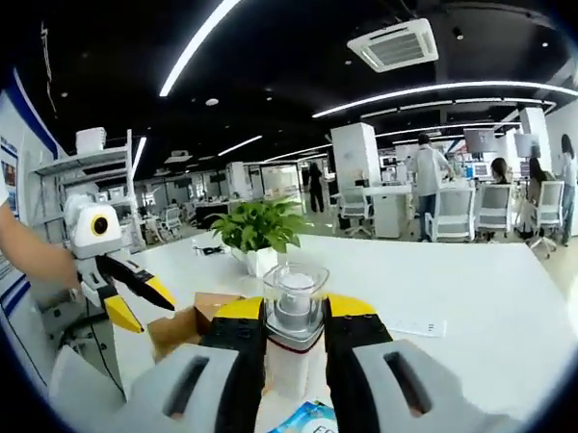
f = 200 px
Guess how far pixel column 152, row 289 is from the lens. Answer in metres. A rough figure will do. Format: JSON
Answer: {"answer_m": 0.18}
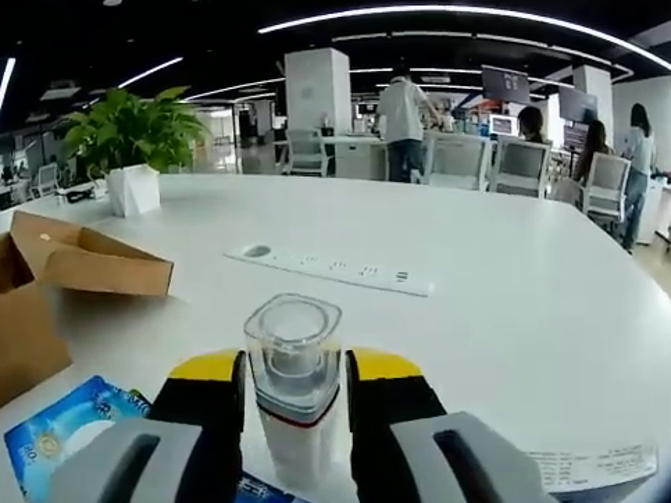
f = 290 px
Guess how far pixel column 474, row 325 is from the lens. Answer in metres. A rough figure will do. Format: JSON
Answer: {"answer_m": 0.27}
